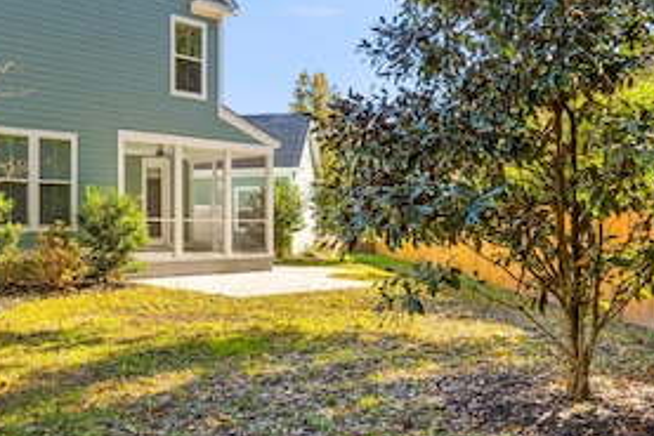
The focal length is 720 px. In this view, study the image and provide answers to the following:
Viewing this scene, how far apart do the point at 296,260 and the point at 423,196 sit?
18494 millimetres

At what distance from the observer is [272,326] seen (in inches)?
340

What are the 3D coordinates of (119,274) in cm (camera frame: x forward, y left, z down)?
(1261, 381, 104)

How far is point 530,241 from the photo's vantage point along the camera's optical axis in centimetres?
479

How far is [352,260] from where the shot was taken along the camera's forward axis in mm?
23634

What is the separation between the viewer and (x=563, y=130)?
15.9 feet

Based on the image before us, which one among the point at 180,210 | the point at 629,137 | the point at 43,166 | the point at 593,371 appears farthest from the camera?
the point at 180,210

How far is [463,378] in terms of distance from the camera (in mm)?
5921

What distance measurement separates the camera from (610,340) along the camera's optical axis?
8.26m

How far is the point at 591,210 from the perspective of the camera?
4557 millimetres

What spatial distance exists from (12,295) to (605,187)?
357 inches

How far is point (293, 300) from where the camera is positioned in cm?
1125

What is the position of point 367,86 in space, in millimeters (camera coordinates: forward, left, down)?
(4967, -234, -882)

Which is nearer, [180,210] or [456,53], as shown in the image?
[456,53]

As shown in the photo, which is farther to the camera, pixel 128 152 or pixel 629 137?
pixel 128 152

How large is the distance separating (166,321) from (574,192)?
18.4ft

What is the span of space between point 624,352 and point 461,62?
4.15 meters

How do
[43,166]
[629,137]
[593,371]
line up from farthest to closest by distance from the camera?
[43,166]
[593,371]
[629,137]

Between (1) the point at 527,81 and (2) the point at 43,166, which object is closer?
(1) the point at 527,81

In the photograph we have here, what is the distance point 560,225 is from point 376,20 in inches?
69.8

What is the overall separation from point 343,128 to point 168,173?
12579mm

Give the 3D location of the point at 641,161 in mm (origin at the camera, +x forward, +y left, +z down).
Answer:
(3971, -1528, -278)

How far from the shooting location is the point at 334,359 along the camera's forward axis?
6.73 metres
